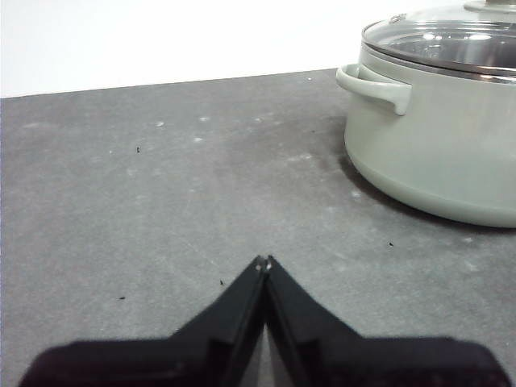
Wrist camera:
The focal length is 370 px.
The arm's lateral step to align the jaws with the pot at x=439, y=137 is 13.5 centimeters right.
The forward offset of the pot at x=439, y=137 from the gripper's fingertips along the gripper's pointing direction is 16.6 centimeters.
